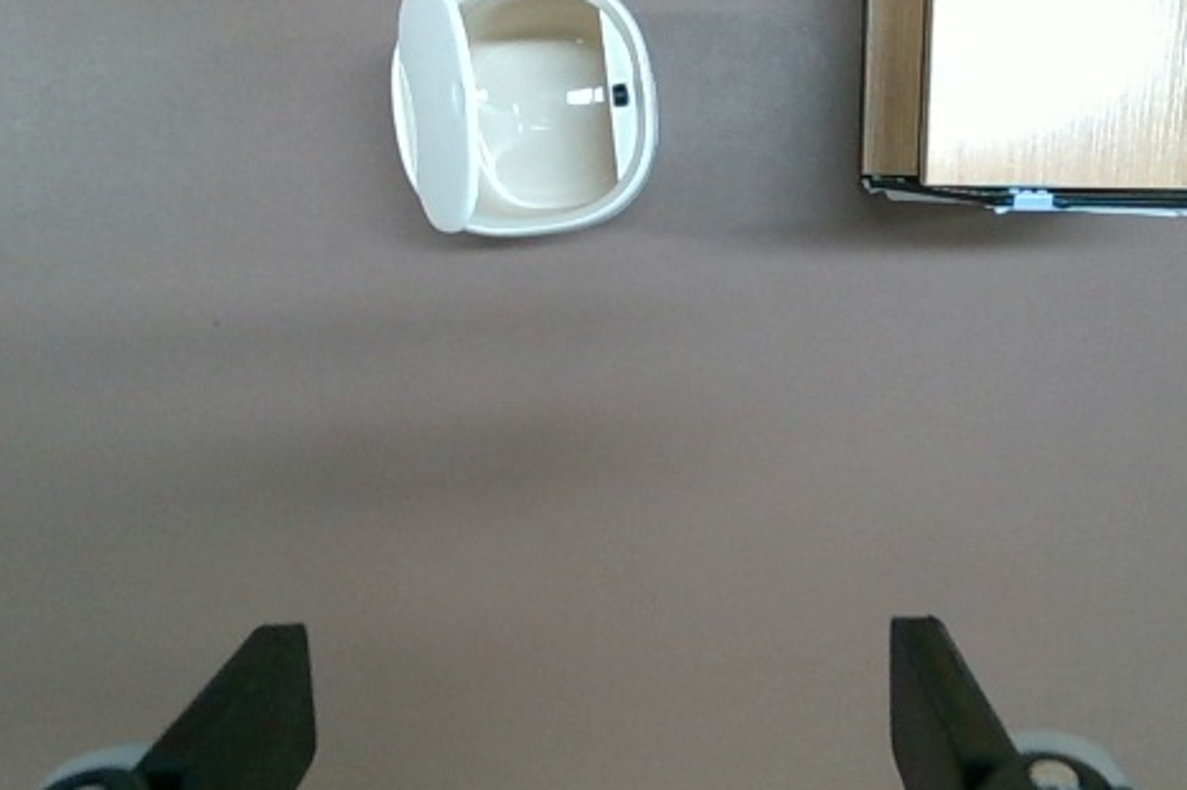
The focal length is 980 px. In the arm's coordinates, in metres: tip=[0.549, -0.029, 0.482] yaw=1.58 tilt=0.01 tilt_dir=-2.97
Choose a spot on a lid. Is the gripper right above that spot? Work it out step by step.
Lid: at (448, 174)
Where the gripper would land: (662, 271)
Error right in the image ≈ -0.097 m
Error up in the image ≈ 0.067 m
Image right, in the arm's axes = (cos(yaw), sin(yaw)) = (cos(1.58), sin(1.58)) = (-0.009, 1.000)
Image up, in the arm's axes = (-sin(yaw), cos(yaw)) = (-1.000, -0.009)
Move = error right × image right + error up × image up = -0.097 × (-0.009, 1.000) + 0.067 × (-1.000, -0.009) = (-0.066, -0.098) m
New position = tip + move = (0.549, -0.029) + (-0.066, -0.098) = (0.483, -0.127) m
Length of the move = √((-0.066)² + (-0.098)²) = 0.118 m
Lined up (within 0.02 m)? 0.118 ≥ 0.02, so no
